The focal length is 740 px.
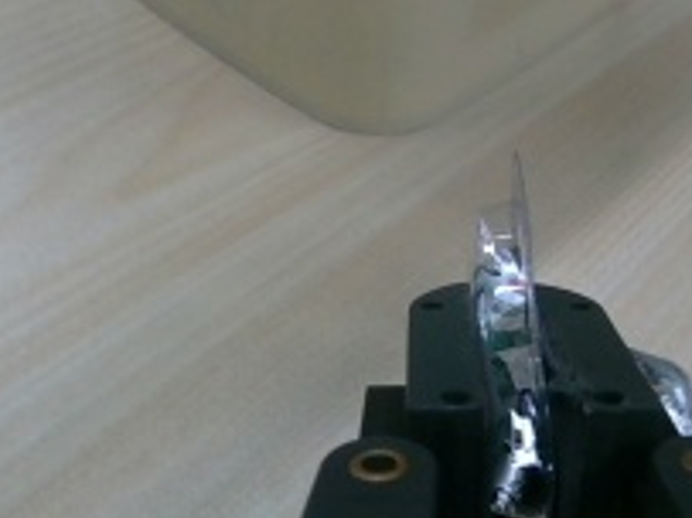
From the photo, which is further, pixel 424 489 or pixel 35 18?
pixel 35 18

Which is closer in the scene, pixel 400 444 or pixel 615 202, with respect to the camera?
pixel 400 444

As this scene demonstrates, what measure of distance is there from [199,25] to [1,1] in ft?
0.228

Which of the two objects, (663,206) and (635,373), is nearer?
(635,373)

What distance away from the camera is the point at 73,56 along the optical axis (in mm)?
233

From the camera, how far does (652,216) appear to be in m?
0.188

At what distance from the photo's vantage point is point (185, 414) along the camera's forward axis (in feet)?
0.502

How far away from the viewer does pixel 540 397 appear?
86 mm

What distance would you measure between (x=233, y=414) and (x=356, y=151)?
8.4cm

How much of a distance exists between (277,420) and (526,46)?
5.54 inches

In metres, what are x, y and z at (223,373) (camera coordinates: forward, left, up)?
(0.159, 0.025, -0.024)

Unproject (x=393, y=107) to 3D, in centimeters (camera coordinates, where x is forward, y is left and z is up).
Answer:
(20.1, -1.3, 4.1)

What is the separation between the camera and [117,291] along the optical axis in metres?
0.174

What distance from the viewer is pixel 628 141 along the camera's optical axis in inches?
8.20

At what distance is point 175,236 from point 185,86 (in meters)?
0.059

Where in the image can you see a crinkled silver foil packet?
[506, 253]

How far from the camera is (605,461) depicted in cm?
7.4

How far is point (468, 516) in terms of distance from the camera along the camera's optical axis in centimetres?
7.7
